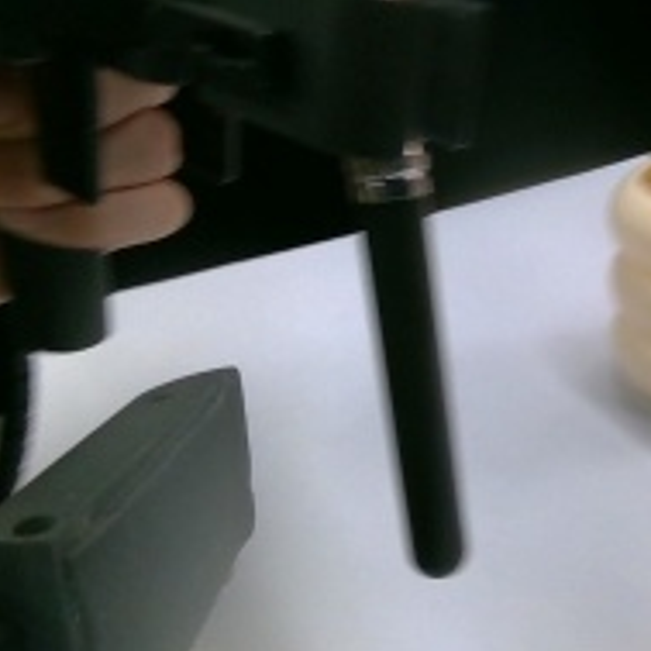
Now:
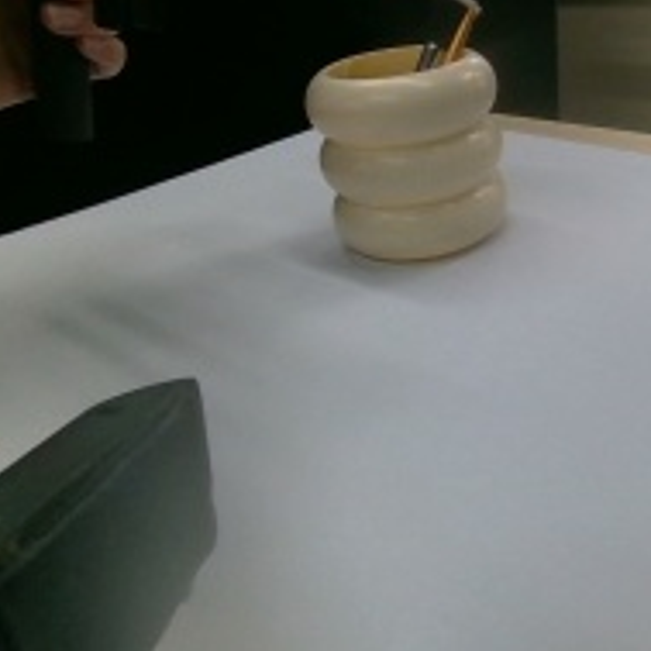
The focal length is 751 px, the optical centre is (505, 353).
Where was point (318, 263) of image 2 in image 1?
[582, 387]
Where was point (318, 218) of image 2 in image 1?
[589, 311]
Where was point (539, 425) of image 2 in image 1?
out of view
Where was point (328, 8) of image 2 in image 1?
[634, 17]
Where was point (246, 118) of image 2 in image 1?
[527, 126]
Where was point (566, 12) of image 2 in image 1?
out of view
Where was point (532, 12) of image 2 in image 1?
out of view
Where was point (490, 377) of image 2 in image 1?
out of view
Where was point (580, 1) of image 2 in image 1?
out of view
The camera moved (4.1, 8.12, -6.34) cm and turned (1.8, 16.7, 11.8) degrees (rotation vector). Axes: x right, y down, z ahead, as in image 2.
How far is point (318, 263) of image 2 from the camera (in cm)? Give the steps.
Same point in image 1: (582, 387)
Lens distortion: small
Corrected for the turn = (582, 387) rotated by (-1.8, -16.7, -11.8) degrees = (371, 417)
Disparity in y = 417 - 263 = 154 px
Pixels from centre = 417 - 353 = 64 px
Depth = (focal length * move down - pixels from centre * move ahead) / disparity = (751 * 8.12 - 64 * (-6.34)) / 154 = (6098.12 - (-405.76)) / 154 = 6503.88 / 154 = 42.2 cm
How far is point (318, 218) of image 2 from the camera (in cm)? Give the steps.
Same point in image 1: (589, 311)
Lens distortion: small
Corrected for the turn = (589, 311) rotated by (-1.8, -16.7, -11.8) degrees = (362, 341)
Disparity in y = 341 - 218 = 123 px
Pixels from centre = 341 - 353 = -12 px
Depth = (focal length * move down - pixels from centre * move ahead) / disparity = (751 * 8.12 - (-12) * (-6.34)) / 123 = (6098.12 - 76.08) / 123 = 6022.04 / 123 = 49.0 cm
